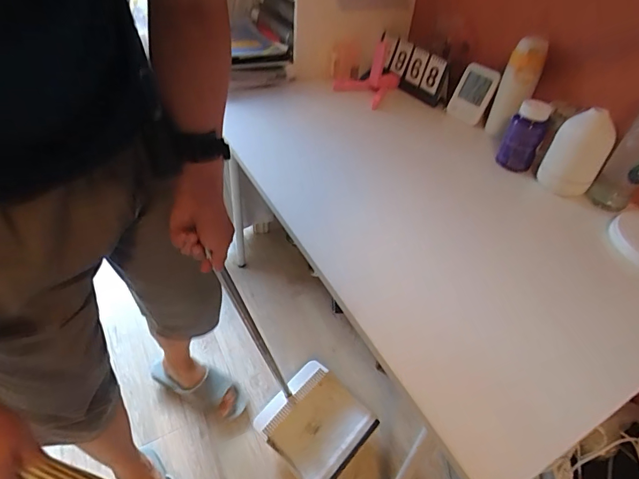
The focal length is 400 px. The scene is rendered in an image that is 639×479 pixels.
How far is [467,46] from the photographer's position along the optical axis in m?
0.942

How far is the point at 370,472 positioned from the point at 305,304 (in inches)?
21.88

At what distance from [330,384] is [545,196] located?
730 millimetres

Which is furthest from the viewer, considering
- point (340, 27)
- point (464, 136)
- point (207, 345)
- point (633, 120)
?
point (207, 345)

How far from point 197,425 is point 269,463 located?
227 millimetres

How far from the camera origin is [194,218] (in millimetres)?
560

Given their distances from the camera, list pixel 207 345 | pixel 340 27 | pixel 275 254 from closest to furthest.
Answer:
pixel 340 27 < pixel 207 345 < pixel 275 254

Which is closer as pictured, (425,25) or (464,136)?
(464,136)

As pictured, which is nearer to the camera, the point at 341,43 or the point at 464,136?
the point at 464,136

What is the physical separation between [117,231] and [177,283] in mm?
188

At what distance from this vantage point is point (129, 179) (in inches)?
22.48

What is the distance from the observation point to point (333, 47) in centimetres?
103.3

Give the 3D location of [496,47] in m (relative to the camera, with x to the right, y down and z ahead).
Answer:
(0.395, -0.427, 0.861)

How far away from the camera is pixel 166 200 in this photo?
0.649 m

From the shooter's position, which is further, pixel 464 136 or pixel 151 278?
pixel 464 136

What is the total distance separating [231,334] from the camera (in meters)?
1.332

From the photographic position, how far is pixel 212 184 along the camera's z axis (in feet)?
1.821

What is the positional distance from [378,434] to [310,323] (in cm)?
40.4

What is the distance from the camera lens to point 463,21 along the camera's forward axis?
952mm

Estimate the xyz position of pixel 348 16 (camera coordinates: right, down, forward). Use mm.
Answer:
(75, -573, 1017)

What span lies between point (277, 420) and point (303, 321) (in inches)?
15.74

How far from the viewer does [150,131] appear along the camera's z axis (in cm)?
49.0

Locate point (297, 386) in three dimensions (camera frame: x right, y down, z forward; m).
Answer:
(-0.055, 0.386, 1.045)
